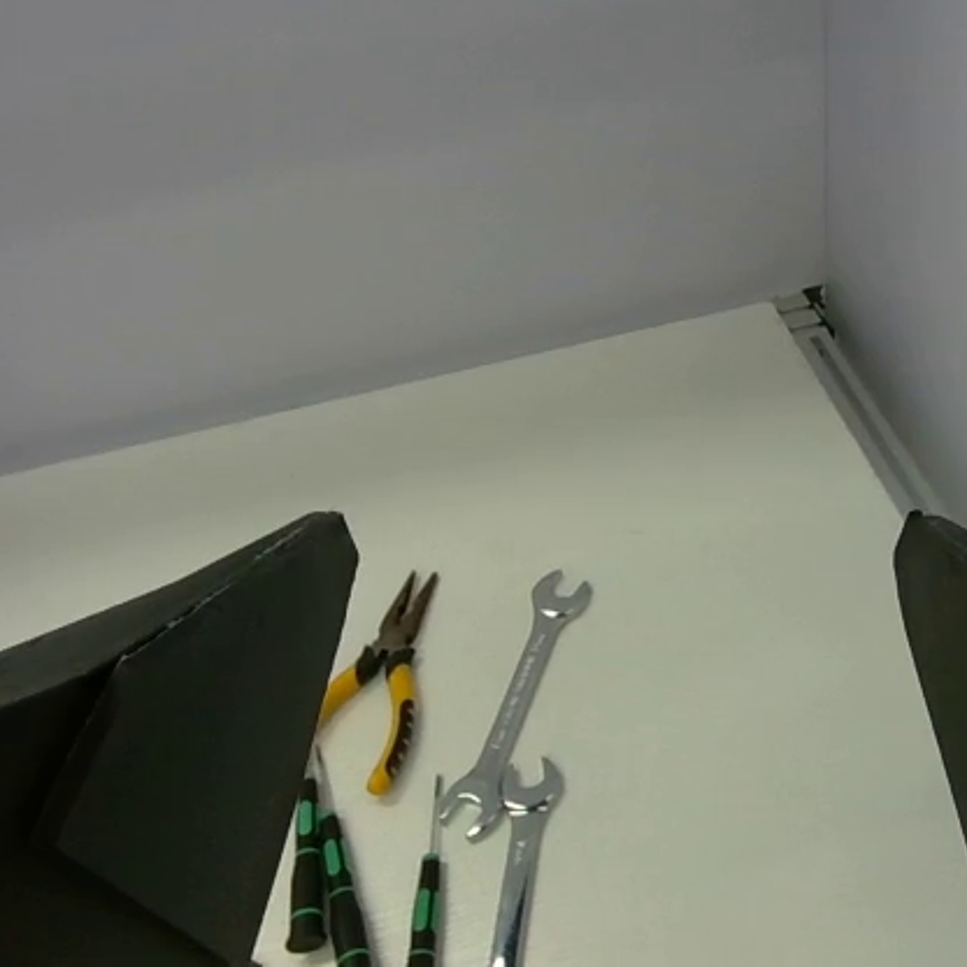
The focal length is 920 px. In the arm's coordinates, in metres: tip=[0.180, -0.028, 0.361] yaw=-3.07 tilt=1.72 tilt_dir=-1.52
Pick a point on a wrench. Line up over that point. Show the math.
Wrench: at (521, 698)
Where the gripper would land: below the image
Error right in the image ≈ -0.115 m
Error up in the image ≈ 0.205 m
Image right, in the arm's axes = (cos(yaw), sin(yaw)) = (cos(-3.07), sin(-3.07)) = (-0.997, -0.072)
Image up, in the arm's axes = (-sin(yaw), cos(yaw)) = (0.072, -0.997)
Move = error right * image right + error up * image up = -0.115 * (-0.997, -0.072) + 0.205 * (0.072, -0.997) = (0.129, -0.196) m
Target = tip + move = (0.180, -0.028) + (0.129, -0.196) = (0.309, -0.224) m
Distance to move = sqrt(0.129^2 + (-0.196)^2) = 0.235 m
Lined up already (within 0.02 m)? 0.235 >= 0.02, so no
